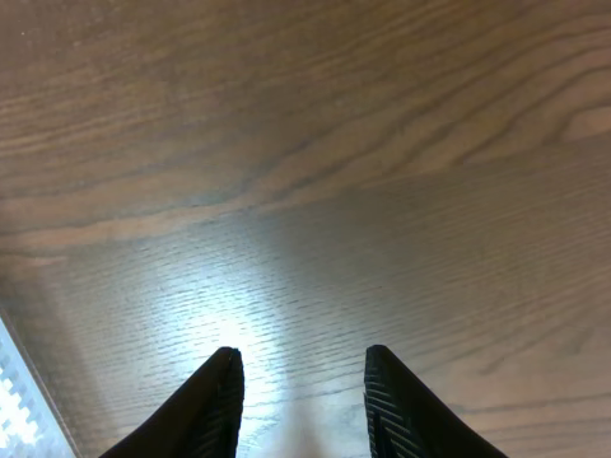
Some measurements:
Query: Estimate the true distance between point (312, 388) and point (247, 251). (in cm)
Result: About 13.1 cm
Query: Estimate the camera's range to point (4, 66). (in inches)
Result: About 10.1 in
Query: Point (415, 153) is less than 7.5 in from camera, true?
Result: No
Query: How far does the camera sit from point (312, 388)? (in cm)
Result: About 34.0 cm
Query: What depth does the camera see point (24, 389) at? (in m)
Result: About 0.319 m
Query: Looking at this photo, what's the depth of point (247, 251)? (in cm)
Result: About 30.2 cm
